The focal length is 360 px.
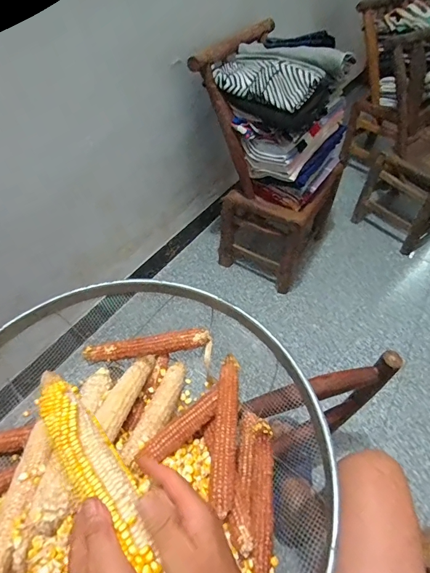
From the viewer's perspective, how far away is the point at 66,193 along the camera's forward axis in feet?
3.084

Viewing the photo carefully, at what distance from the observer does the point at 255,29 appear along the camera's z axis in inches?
36.83

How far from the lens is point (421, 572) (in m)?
0.367

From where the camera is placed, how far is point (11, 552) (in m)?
0.390

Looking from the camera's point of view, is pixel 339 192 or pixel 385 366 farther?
pixel 339 192

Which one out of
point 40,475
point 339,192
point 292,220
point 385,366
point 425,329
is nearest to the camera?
point 40,475

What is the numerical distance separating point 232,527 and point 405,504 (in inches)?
7.64

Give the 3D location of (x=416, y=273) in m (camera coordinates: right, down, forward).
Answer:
(0.730, -0.048, 1.308)

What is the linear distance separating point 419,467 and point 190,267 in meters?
0.858

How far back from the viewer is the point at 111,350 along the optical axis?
0.572m

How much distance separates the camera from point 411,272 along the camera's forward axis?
1.309 m

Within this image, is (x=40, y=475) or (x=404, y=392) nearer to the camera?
(x=40, y=475)

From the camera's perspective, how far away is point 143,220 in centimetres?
109.3

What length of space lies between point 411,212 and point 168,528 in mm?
1406

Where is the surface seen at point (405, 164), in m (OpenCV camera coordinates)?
(0.654, -0.418, 1.243)

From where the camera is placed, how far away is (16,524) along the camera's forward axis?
0.401 meters

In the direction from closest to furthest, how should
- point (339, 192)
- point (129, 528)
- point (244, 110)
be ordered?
1. point (129, 528)
2. point (244, 110)
3. point (339, 192)

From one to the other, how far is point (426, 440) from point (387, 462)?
628 mm

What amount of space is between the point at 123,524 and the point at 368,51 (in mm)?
1667

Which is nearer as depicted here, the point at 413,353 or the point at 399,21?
the point at 413,353

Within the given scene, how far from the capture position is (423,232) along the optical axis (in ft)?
4.546

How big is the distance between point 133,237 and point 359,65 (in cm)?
116.4

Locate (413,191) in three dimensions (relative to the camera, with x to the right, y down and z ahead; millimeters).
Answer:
(718, -342, 1306)
